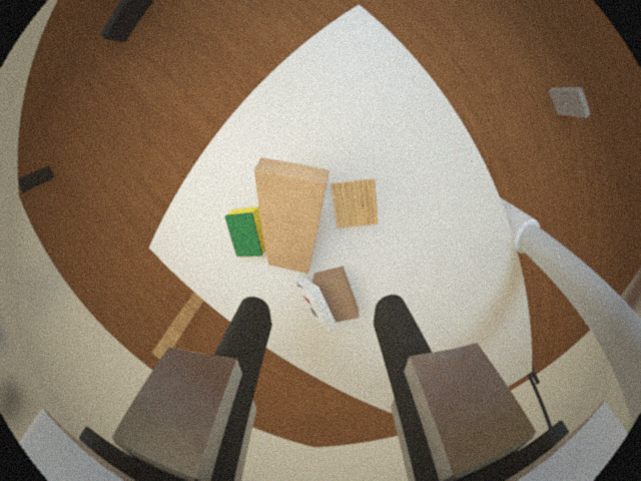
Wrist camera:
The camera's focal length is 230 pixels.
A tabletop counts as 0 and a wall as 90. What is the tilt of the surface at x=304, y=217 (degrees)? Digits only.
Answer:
30
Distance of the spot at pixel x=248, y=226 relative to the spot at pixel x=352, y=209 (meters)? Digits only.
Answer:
0.20
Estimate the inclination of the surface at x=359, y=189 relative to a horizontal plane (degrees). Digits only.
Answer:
0
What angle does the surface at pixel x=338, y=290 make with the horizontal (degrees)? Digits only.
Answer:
0
